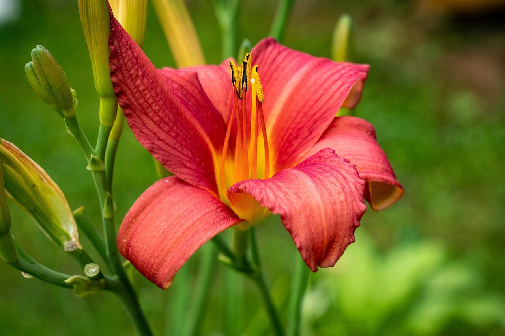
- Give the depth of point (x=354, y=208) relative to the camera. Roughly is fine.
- 0.30m
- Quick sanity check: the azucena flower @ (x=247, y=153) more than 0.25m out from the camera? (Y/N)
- Y
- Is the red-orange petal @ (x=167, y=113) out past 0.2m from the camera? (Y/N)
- Y
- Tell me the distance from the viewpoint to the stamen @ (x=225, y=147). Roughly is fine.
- 0.36m
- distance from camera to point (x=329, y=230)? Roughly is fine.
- 0.30m
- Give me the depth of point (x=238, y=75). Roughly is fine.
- 0.35m
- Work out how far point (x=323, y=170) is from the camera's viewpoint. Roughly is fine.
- 0.32m
